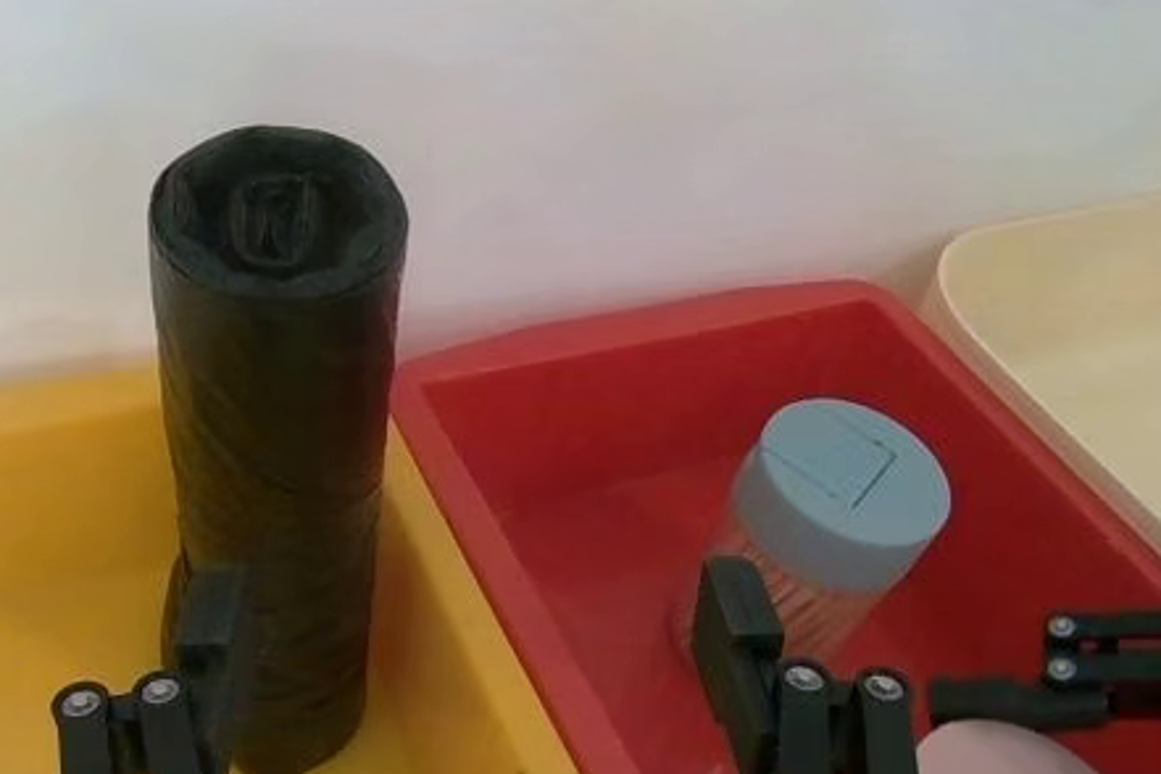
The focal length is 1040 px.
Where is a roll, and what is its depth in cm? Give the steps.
Position in the image: (277, 448)
Edge pixels: (169, 454), (383, 454)
Apparent size = 383 − 169 = 214 px
Physical size ≈ 4.1 cm
Depth = focal length × physical size ÷ apparent size = 1040 × 4.1 ÷ 214 = 19.9 cm
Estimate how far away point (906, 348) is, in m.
0.34
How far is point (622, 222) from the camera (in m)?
0.30
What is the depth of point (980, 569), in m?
0.33
